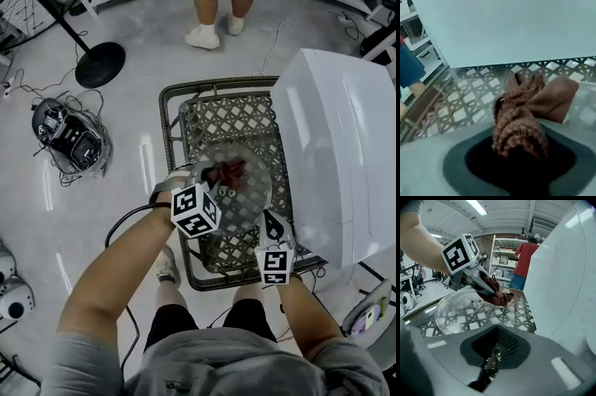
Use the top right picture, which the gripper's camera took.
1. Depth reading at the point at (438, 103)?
25.8 centimeters
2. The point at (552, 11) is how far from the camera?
12.1 centimeters
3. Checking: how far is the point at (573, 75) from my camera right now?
18.2 centimeters
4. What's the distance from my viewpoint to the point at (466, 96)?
24.5 centimeters
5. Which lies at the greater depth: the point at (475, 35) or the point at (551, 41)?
the point at (475, 35)
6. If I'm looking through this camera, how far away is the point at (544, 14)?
12.9 centimeters
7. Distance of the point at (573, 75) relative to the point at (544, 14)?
12.2 centimeters
